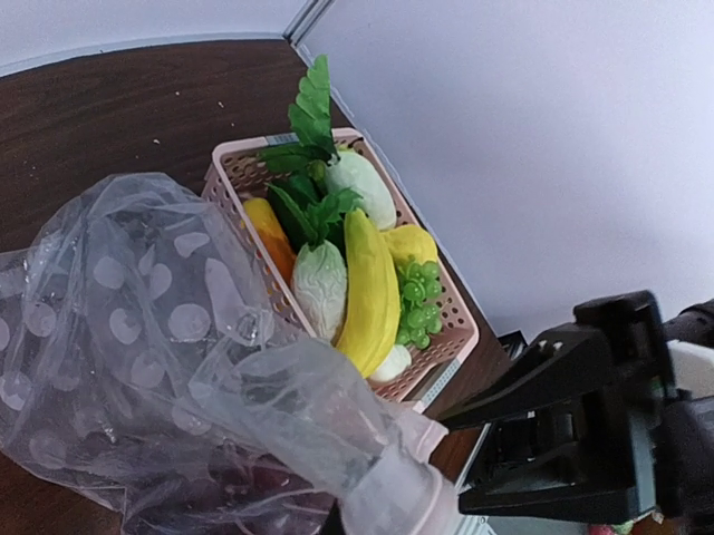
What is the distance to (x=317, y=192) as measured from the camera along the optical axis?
0.364 metres

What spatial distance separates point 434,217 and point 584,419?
529mm

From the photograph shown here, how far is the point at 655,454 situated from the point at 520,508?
61 millimetres

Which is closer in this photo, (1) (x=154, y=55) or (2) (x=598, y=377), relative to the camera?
(2) (x=598, y=377)

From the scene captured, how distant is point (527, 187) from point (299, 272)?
417mm

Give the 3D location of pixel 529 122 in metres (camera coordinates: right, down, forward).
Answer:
(0.244, -0.235, 0.494)

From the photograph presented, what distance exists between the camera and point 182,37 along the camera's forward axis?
0.420m

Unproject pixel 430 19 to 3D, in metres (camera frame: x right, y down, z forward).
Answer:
(0.099, -0.406, 0.487)

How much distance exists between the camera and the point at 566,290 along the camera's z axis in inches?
23.03

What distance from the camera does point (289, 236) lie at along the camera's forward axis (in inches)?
13.70

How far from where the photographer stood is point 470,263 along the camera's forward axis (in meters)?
0.656

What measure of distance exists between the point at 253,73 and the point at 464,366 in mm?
532

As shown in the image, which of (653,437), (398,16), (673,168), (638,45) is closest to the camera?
(653,437)

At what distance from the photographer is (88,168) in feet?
0.922

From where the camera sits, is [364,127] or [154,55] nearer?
[154,55]

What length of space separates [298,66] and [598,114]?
0.477m

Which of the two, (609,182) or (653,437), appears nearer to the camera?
(653,437)

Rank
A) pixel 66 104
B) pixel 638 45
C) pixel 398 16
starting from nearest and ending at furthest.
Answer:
pixel 66 104
pixel 638 45
pixel 398 16

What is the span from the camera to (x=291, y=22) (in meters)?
0.570

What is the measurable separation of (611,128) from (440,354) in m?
0.406

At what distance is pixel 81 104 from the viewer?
291 millimetres

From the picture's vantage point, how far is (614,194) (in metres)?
0.473

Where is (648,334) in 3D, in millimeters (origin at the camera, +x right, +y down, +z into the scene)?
(110, 22, 117)
